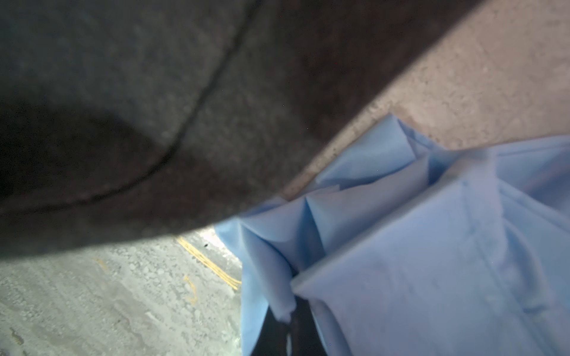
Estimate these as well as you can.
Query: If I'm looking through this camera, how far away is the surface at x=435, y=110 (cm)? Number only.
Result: 8.2
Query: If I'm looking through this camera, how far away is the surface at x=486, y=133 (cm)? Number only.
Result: 8.1
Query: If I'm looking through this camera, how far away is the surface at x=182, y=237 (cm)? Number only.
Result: 10.2
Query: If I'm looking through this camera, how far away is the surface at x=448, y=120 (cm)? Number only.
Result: 8.2
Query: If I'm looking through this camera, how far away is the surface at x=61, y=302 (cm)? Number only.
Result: 11.5
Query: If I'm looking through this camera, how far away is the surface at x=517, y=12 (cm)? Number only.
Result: 7.4
